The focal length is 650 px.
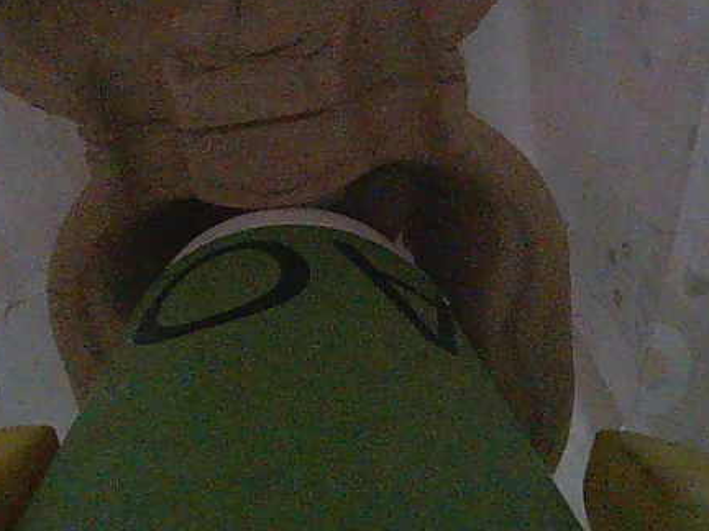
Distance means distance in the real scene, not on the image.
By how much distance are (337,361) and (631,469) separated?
0.039 meters

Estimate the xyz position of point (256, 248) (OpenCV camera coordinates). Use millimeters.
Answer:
(-16, -3, 103)

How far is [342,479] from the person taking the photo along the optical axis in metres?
0.065

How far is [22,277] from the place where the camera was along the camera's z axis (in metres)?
0.173

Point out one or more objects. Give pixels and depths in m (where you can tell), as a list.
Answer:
- carrier [238, 84]
- cup [288, 477]: 0.065 m

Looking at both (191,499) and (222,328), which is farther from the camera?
(222,328)

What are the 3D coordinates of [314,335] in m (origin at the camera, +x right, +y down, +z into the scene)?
(-0.005, 0.009, 0.085)

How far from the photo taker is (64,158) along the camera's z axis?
157 mm

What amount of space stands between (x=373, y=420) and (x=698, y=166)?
13.9 cm

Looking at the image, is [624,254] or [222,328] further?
[624,254]

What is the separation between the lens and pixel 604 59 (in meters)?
0.155

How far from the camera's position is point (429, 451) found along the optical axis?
2.81 inches

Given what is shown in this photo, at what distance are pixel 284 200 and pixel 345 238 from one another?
0.064 ft

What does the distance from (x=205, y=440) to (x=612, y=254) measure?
0.146 meters

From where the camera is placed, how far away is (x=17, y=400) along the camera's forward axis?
0.195 m

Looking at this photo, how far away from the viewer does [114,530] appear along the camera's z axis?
0.061m

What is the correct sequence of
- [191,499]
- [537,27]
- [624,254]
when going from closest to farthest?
1. [191,499]
2. [537,27]
3. [624,254]

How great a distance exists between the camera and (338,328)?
0.285 ft
